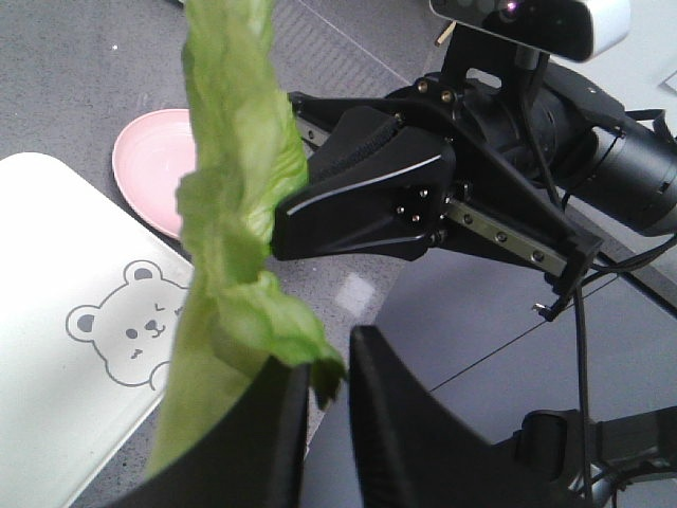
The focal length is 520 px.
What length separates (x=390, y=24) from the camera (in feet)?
3.508

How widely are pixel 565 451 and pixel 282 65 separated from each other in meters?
0.639

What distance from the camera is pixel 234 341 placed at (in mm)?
108

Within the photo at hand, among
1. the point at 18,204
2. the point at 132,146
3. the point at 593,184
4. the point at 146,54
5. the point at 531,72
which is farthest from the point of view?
the point at 146,54

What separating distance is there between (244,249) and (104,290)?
0.401 metres

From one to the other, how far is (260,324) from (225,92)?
0.168 ft

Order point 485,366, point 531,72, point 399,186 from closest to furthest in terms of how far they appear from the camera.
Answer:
1. point 399,186
2. point 531,72
3. point 485,366

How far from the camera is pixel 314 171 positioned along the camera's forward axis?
0.191 metres

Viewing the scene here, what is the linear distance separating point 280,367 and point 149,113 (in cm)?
55.1

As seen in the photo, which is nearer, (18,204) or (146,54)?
(18,204)

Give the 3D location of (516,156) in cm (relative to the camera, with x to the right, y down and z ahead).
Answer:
(9.0, -3.6, 24.9)

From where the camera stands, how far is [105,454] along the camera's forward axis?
399 millimetres

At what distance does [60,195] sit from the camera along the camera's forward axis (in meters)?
0.504

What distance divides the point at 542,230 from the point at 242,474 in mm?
175

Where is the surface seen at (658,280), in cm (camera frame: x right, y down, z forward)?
(61.0, 9.1, 97.0)

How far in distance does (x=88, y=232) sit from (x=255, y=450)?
477 mm

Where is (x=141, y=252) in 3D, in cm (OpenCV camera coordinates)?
(-17.9, 2.0, 50.7)

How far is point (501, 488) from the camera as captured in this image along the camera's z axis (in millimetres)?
61

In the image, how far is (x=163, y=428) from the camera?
0.424 feet

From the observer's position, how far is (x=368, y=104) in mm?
238

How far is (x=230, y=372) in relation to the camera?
0.382ft

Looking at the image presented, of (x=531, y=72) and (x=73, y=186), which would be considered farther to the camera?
(x=73, y=186)

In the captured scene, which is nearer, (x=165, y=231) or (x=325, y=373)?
(x=325, y=373)
